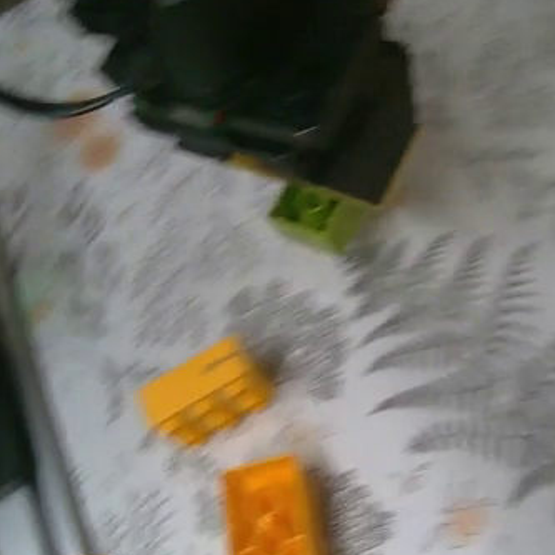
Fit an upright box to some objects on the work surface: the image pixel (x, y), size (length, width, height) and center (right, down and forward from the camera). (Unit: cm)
- orange toy brick: [209, 394], [4.8, 2.4, 3.2], [-2.7, 5.3, 28.1] cm

